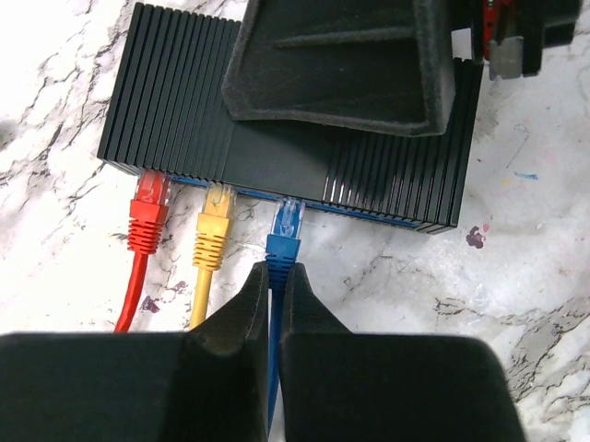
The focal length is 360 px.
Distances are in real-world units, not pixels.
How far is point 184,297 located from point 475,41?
14.9 centimetres

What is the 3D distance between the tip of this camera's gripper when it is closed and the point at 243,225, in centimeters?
3.2

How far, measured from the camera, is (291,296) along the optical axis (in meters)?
0.105

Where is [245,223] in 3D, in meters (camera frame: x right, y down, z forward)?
(-0.024, -0.001, 0.167)

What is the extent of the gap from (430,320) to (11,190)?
208mm

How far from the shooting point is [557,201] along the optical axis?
0.527ft

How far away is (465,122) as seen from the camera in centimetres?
13.3

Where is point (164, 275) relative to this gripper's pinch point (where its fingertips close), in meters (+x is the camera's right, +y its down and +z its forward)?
(-0.056, 0.005, 0.020)

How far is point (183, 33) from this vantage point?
0.136 metres

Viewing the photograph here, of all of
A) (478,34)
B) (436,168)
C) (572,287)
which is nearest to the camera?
(478,34)

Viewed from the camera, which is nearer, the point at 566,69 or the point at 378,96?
the point at 378,96

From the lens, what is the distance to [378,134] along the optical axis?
0.133 m

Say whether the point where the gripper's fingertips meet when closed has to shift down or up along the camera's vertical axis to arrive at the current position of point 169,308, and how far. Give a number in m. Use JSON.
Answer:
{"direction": "down", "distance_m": 0.020}

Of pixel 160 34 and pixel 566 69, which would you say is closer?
pixel 160 34

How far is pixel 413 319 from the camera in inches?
6.41

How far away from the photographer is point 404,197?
133mm

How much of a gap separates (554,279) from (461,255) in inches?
1.68

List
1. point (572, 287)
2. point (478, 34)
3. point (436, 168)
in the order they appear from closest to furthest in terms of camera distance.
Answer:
point (478, 34) → point (436, 168) → point (572, 287)

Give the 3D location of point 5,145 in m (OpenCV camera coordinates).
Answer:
(-0.142, -0.039, 0.173)

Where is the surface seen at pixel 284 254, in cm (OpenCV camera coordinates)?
(-0.5, 1.1, 14.1)

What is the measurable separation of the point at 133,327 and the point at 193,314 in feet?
0.122

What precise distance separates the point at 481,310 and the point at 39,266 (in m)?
0.208

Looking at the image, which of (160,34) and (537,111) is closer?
(160,34)

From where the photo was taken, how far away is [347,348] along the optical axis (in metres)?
0.033

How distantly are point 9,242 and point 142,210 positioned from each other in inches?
3.21

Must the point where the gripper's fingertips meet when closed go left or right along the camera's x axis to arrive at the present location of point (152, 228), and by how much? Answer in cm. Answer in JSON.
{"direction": "left", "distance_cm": 5.4}

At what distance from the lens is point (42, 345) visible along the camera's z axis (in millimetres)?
33
